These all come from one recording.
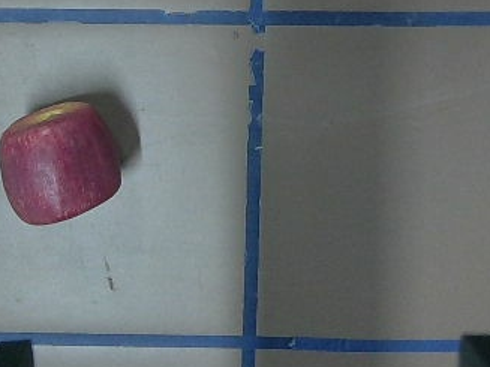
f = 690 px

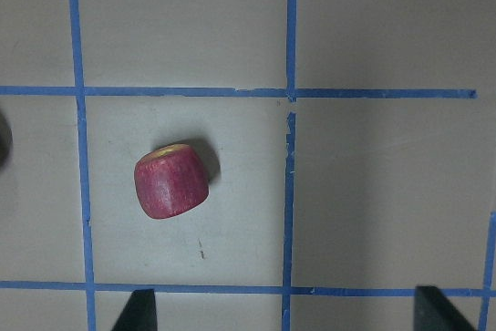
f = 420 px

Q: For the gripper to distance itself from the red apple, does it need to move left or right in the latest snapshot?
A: Right
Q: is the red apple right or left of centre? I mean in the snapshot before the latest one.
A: Left
